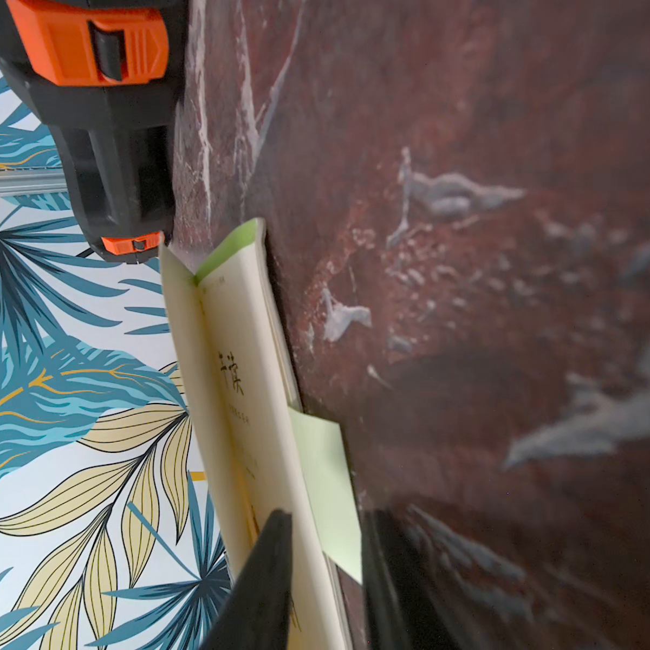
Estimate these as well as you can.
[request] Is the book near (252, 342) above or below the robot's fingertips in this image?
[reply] above
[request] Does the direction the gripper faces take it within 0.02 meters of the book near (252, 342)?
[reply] no
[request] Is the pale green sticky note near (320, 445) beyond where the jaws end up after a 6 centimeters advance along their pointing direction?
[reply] no
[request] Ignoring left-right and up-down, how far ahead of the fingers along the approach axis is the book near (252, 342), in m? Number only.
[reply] 0.057
